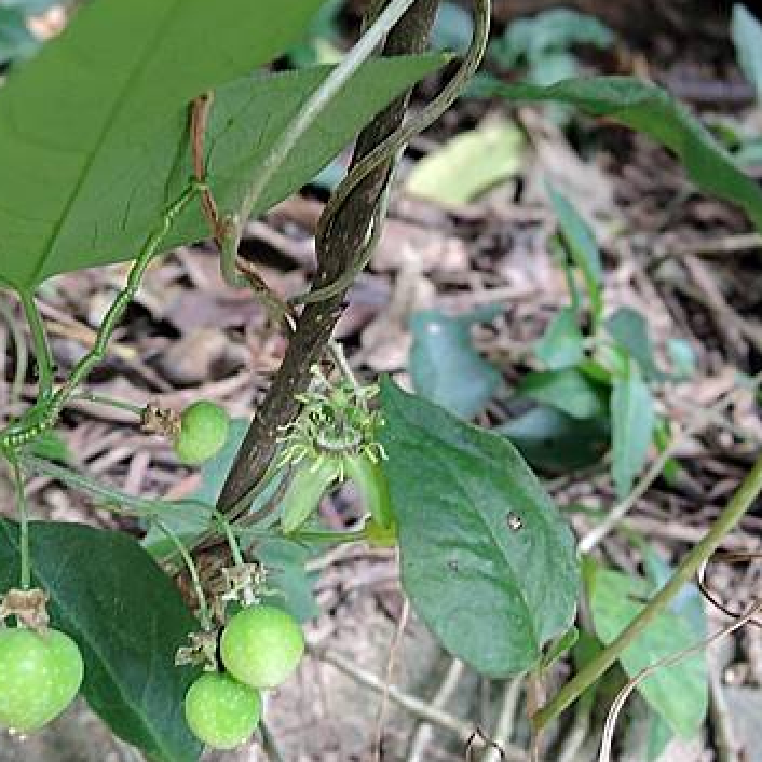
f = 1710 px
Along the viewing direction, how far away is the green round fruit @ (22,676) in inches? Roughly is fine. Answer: Maybe 6 inches.
